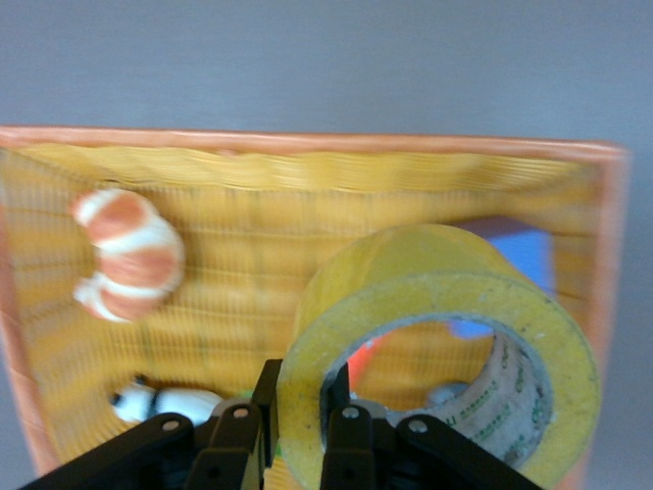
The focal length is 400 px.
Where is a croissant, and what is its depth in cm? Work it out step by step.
Pixel: (139, 254)
Edge pixels: (124, 191), (130, 321)
Apparent size = sqrt((130 - 124)**2 + (321 - 191)**2) = 130 px
True size ~ 9.3 cm
Distance = focal length * true size / apparent size = 400 * 9.3 / 130 = 28.6 cm
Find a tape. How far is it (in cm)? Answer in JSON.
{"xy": [529, 408], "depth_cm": 14.5}
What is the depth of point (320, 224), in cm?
30.3
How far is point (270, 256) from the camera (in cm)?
31.0
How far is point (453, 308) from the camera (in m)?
0.119
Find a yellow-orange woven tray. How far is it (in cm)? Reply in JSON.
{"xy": [261, 206], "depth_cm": 30.1}
